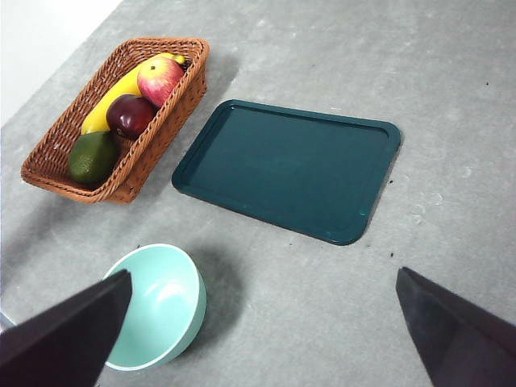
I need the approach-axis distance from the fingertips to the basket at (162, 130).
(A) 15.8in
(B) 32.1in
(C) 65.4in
A
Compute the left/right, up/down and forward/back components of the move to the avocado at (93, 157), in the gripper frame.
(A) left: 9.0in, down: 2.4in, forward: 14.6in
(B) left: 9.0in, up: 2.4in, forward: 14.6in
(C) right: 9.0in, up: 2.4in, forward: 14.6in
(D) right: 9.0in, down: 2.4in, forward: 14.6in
A
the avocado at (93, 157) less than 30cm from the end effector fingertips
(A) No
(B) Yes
A
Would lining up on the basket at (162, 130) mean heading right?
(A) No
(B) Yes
A
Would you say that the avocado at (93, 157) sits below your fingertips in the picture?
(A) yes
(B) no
B
